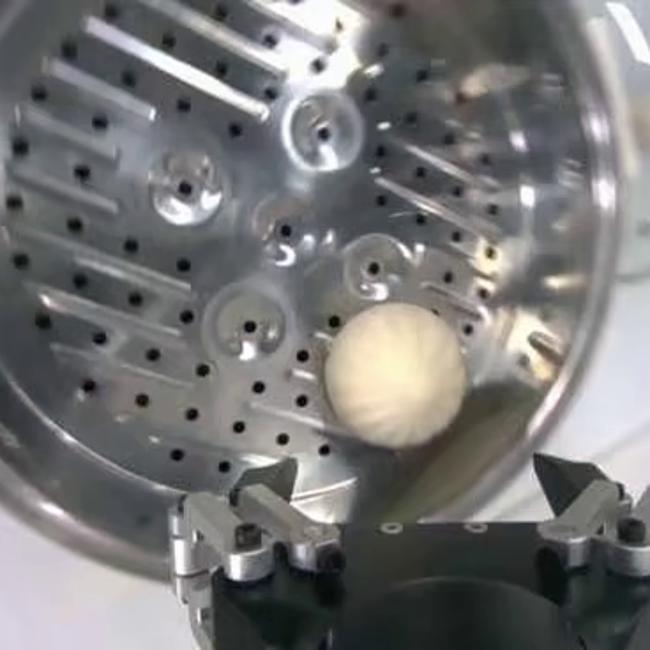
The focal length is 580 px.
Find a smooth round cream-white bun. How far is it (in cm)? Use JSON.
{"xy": [394, 362], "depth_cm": 27.7}
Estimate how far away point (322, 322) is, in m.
0.306
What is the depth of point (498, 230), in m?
0.320
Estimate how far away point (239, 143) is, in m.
0.276
